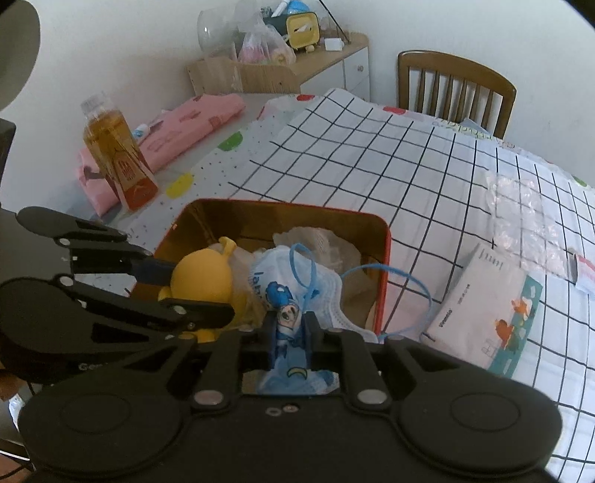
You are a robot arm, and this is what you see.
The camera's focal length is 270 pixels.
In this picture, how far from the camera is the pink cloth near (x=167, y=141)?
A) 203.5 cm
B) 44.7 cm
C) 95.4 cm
B) 44.7 cm
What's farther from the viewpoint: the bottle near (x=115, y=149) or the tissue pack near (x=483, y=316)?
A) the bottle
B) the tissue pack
A) the bottle
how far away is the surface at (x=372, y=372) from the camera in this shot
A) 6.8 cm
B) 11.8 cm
A) 6.8 cm
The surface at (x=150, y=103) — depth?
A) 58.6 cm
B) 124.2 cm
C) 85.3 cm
A) 58.6 cm
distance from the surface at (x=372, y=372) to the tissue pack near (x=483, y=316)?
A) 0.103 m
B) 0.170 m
B) 0.170 m
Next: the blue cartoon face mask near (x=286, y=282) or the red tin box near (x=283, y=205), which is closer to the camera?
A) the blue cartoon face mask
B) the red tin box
A) the blue cartoon face mask
